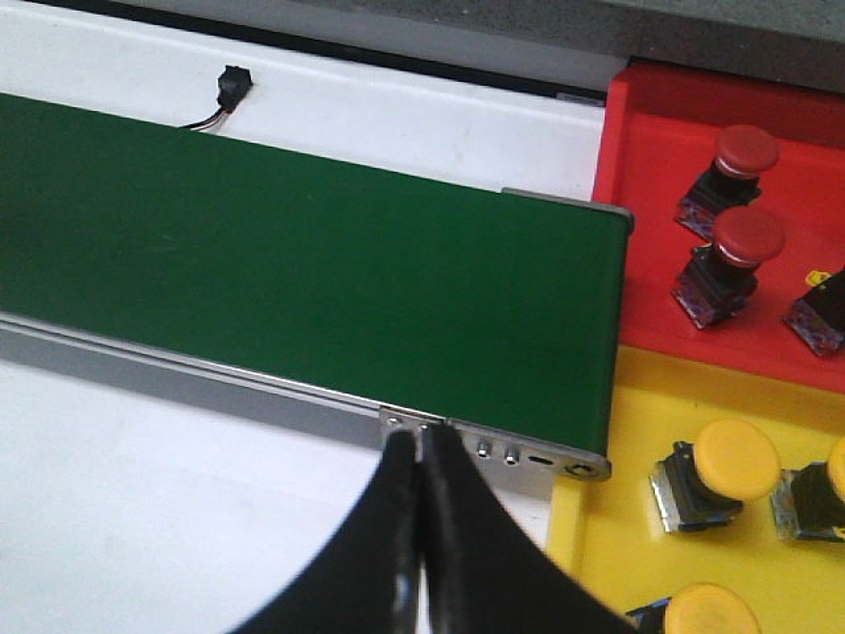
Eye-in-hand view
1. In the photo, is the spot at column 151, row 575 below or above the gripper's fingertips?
below
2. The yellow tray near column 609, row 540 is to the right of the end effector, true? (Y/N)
Y
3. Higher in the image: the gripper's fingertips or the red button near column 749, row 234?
the red button near column 749, row 234
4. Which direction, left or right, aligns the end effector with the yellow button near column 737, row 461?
right
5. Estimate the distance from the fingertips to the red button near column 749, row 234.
310 millimeters
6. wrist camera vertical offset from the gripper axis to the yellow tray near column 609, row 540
down by 169 millimeters
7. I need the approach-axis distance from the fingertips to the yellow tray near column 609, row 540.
183 millimeters
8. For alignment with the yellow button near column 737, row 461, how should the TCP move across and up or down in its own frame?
right by 138 millimeters and down by 98 millimeters
